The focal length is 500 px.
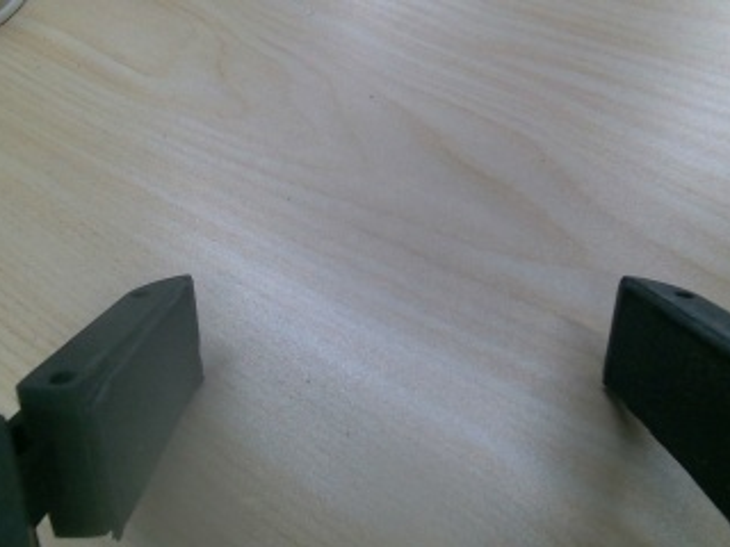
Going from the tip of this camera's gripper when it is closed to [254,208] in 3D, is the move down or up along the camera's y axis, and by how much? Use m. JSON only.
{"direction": "up", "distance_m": 0.022}

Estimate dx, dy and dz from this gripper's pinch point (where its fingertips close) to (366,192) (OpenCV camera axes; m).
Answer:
(-0.007, -0.026, 0.009)

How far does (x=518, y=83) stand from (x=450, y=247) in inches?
2.31

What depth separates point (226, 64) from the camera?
0.472ft

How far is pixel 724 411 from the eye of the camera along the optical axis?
0.064m

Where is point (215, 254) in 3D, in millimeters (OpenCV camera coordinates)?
(-34, -4, 114)

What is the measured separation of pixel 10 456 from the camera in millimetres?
53

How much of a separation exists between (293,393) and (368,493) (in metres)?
0.024

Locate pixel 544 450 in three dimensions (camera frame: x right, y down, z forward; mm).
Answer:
(34, 33, 94)

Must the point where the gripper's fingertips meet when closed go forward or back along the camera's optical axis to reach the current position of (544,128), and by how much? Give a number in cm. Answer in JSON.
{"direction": "forward", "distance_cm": 1.9}

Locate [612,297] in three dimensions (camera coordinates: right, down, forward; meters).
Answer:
(0.054, 0.005, 0.108)

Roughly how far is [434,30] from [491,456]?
12.3 cm

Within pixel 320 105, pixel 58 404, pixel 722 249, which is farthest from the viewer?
pixel 320 105

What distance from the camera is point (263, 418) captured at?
9.7cm

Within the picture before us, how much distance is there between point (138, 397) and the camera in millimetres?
68

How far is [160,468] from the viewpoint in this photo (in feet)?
0.303

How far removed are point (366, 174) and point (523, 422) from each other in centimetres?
6.8

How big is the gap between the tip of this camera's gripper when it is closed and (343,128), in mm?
51

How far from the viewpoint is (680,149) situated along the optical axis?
12.8 cm

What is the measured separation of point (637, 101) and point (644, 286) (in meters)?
0.081

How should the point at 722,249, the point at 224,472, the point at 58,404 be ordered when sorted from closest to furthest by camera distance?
the point at 58,404 < the point at 224,472 < the point at 722,249

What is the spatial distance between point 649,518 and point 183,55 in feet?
0.529

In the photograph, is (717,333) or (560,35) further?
(560,35)

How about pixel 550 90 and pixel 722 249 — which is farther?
pixel 550 90

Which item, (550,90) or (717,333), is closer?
(717,333)

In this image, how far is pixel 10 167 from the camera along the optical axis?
0.126 meters

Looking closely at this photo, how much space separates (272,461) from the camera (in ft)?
0.304
